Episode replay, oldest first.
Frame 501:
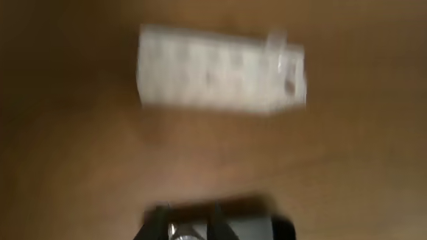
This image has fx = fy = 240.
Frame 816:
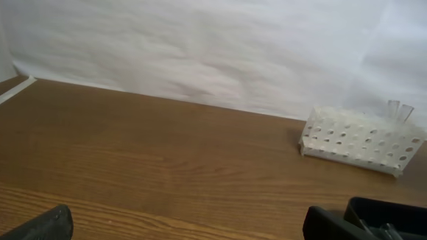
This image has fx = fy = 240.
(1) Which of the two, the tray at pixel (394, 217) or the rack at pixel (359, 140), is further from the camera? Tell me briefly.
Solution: Probably the rack.
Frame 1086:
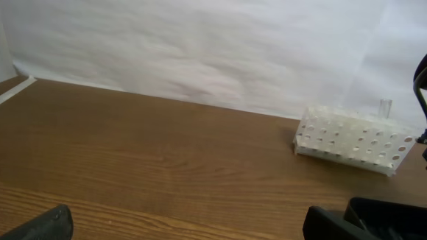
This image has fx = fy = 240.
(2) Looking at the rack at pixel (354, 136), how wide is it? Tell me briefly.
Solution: Somewhere near 9.7 cm.
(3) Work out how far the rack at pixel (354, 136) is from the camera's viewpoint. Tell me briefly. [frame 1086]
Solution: It's 42.7 cm away.
